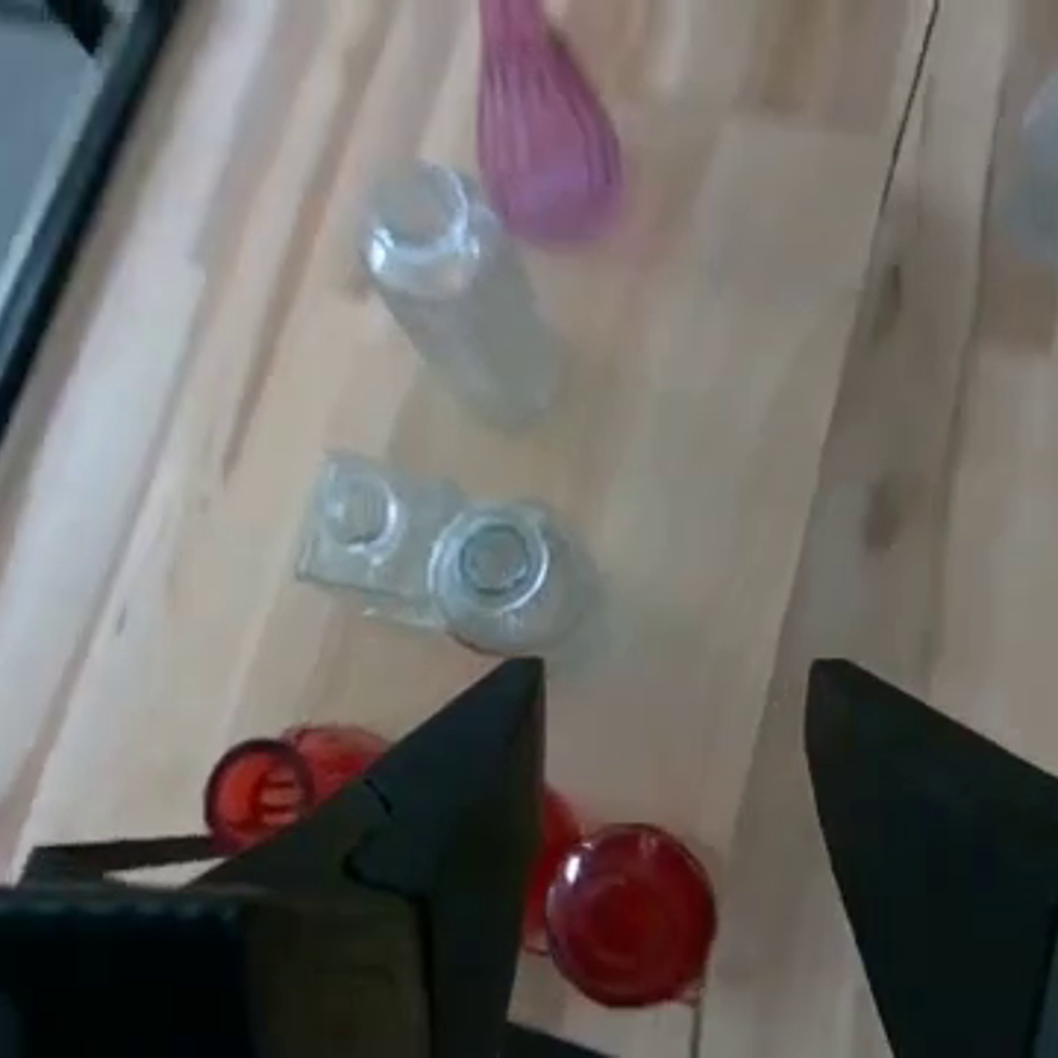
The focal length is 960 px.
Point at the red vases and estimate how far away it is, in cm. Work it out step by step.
Location: (627, 912)
Edge pixels: (545, 915), (715, 915)
Apparent span = 715 - 545 = 170 px
Real span ≈ 4.8 cm
Depth = focal length · real span / apparent span = 960 · 4.8 / 170 = 27.1 cm
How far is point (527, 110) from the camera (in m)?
0.41
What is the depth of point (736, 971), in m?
0.41
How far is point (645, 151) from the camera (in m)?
0.47
